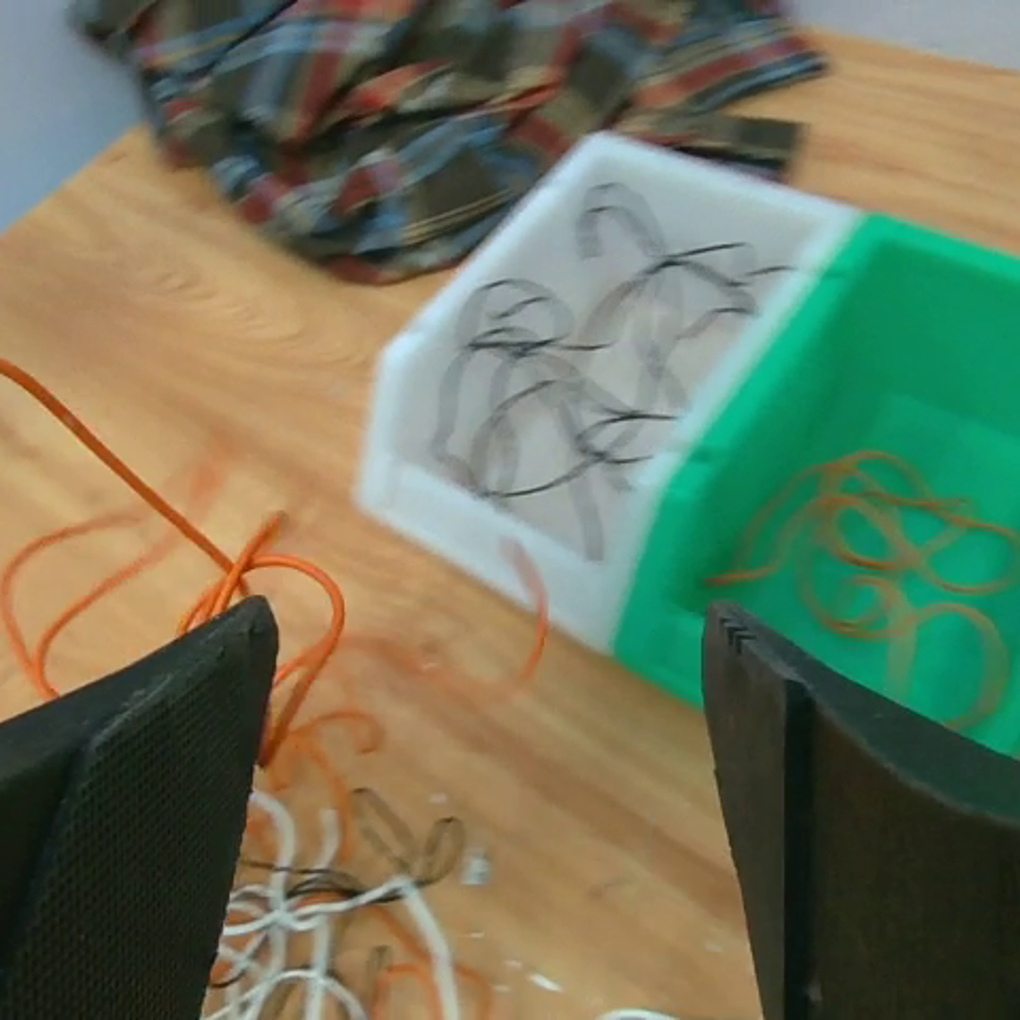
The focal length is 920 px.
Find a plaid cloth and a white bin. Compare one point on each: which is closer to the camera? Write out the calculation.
Plaid cloth: at (375, 115), depth ~ 51.2 cm
White bin: at (564, 370), depth ~ 39.0 cm
Comparison: 39.0 < 51.2
Closer to the camera: white bin
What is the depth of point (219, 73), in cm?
53.2
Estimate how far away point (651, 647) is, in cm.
30.0
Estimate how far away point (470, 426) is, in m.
0.385
